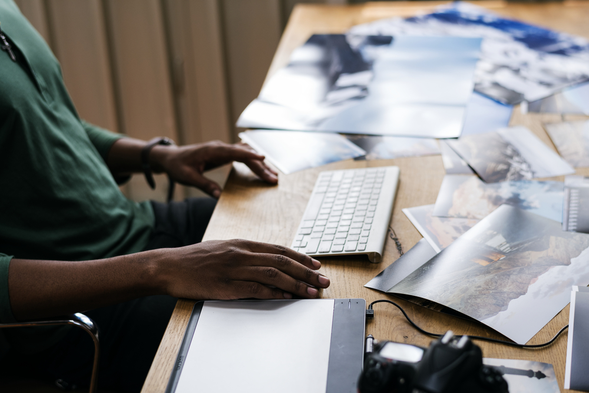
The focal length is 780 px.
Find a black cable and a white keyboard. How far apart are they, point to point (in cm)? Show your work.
Black cable: at (470, 336), depth ≈ 77.7 cm
White keyboard: at (348, 212), depth ≈ 94.7 cm
Offset across the image ≈ 16.3 cm
Depth offset = 94.7 − 77.7 = 17.0 cm
Total distance = √(offset across the image² + depth offset²) = √(16.3² + 17.0²) = 23.6 cm
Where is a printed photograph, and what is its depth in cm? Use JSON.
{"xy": [371, 87], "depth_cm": 124.0}
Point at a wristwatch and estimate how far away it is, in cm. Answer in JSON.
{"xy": [149, 167], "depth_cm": 120.7}
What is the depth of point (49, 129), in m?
1.022
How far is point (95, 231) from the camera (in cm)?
104.8
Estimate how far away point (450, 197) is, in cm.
97.1
